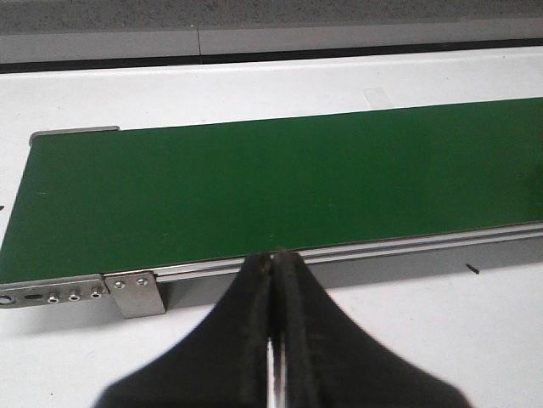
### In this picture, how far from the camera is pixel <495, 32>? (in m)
The distance between the lens and pixel <495, 32> is 0.617 metres.

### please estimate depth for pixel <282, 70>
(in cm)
In this image, the depth of pixel <282, 70> is roughly 57.9 centimetres.

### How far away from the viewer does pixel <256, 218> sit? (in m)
Pixel <256, 218> appears at a camera distance of 0.332 metres.

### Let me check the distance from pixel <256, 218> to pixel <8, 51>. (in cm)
Going straight from pixel <256, 218> to pixel <8, 51> covers 42.9 centimetres.

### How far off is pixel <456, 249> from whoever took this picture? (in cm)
Looking through the camera, pixel <456, 249> is about 40.2 centimetres away.

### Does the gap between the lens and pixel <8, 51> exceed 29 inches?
Nope

